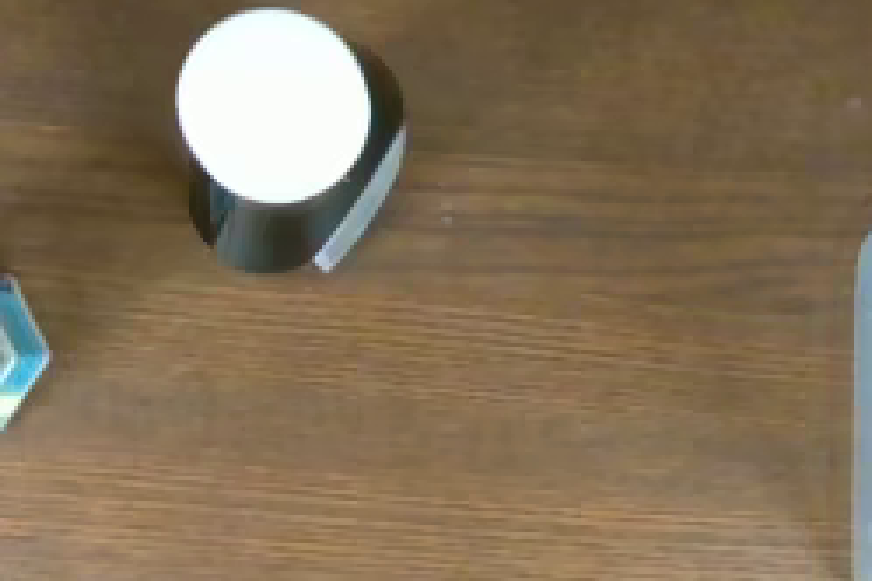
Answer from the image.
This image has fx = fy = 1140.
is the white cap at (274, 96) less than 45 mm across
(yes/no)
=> Yes.
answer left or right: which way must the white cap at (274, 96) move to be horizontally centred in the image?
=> Right.
